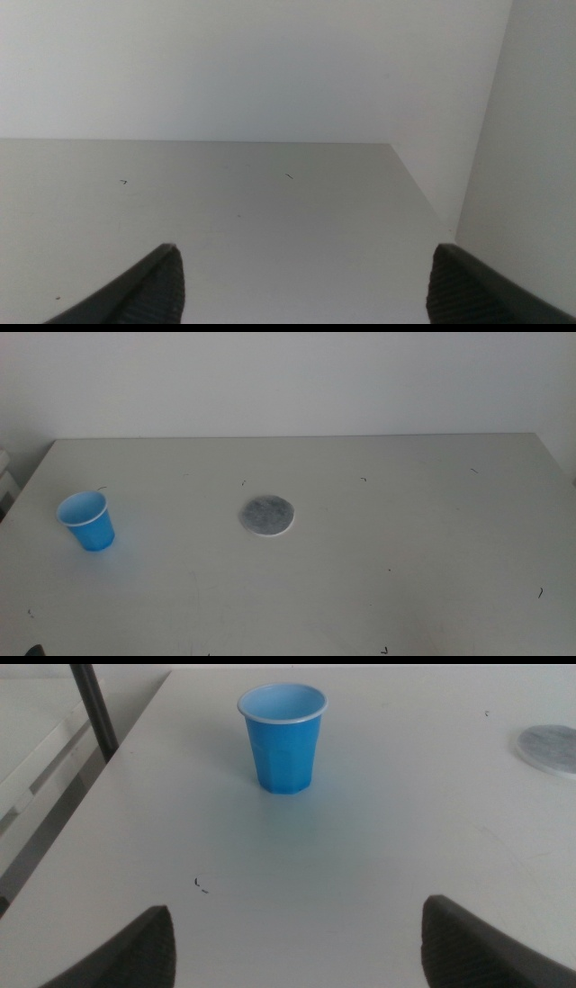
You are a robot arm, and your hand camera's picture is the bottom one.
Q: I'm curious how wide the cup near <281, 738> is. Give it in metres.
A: My estimate is 0.060 metres.
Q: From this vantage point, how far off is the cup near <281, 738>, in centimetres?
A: Around 32.6 centimetres.
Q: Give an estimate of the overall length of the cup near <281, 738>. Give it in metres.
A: About 0.095 metres, I think.
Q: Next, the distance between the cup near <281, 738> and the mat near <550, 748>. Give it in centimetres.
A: Somewhere around 27.6 centimetres.
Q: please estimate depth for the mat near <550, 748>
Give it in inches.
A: It's 15.9 inches away.
